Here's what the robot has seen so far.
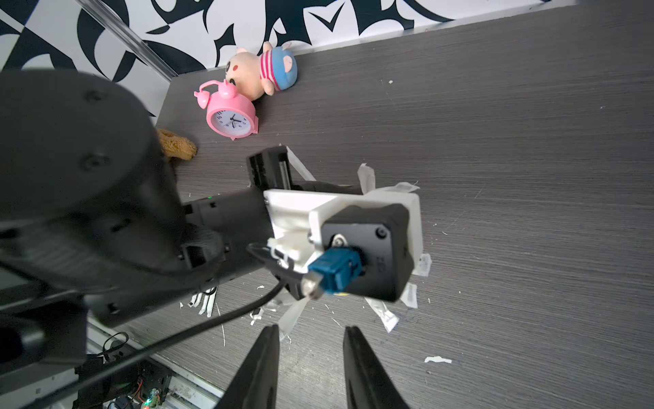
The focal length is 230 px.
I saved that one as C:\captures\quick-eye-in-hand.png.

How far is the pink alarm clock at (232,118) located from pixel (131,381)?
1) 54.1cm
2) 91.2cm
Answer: 1
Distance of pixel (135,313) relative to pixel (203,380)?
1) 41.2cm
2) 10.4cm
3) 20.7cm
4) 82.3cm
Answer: 1
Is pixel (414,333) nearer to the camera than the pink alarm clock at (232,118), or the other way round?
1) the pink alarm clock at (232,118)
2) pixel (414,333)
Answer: 2
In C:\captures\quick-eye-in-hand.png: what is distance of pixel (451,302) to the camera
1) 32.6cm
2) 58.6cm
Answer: 1
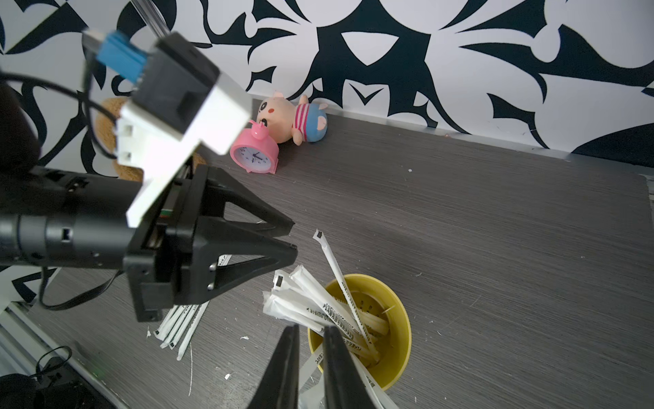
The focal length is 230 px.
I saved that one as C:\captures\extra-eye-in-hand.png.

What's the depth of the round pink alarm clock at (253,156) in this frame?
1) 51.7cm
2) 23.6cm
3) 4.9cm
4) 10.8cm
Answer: 1
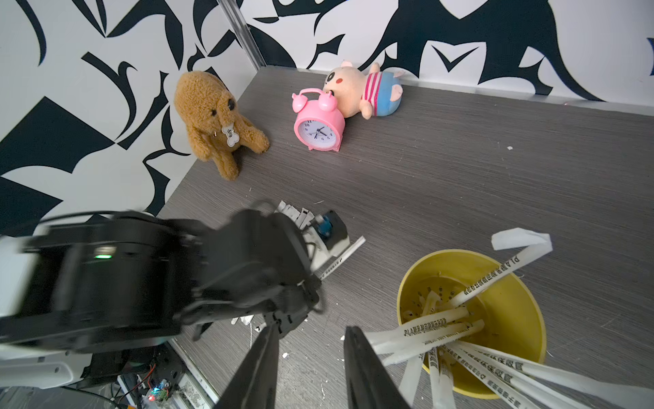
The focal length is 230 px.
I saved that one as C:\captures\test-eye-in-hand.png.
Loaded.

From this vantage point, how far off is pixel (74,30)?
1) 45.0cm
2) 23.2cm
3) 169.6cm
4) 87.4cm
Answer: 1
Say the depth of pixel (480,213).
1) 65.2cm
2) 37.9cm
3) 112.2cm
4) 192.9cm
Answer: 2
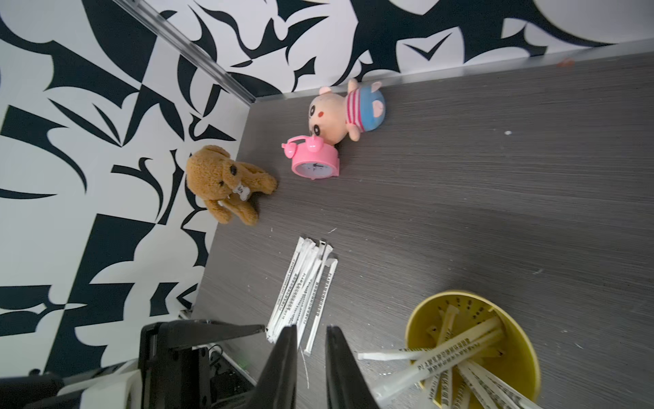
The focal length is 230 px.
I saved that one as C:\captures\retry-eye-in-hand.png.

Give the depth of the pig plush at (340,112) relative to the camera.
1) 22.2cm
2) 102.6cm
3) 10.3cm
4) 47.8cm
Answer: 4
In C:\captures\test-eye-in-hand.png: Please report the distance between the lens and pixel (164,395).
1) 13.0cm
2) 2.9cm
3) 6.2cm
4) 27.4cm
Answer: 3
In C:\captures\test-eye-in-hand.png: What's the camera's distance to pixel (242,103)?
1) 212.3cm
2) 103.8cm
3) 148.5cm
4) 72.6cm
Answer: 4
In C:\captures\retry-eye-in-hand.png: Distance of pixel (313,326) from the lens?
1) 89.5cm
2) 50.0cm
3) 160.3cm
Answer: 2
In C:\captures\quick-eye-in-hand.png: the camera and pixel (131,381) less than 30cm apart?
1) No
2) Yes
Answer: 1
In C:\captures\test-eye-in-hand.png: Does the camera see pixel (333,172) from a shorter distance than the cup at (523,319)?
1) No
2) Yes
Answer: 1
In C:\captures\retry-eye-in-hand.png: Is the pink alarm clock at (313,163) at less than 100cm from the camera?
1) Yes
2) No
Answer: 1
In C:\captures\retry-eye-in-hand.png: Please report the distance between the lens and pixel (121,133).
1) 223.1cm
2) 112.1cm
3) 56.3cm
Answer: 3
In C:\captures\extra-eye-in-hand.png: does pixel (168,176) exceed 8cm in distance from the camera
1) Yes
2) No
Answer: 1
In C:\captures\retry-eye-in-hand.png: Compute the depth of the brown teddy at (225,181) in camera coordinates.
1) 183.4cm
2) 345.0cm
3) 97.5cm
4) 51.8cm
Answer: 4
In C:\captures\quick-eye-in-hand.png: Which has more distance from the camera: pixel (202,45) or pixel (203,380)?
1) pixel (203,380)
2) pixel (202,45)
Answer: 2
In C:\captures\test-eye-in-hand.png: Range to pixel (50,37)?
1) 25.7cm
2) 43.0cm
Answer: 2
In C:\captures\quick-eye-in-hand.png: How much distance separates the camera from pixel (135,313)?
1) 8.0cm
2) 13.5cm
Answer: 2
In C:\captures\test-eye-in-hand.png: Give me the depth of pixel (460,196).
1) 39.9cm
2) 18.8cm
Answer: 1
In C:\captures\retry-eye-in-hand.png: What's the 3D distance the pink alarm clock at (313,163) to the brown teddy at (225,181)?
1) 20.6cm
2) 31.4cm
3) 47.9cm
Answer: 1
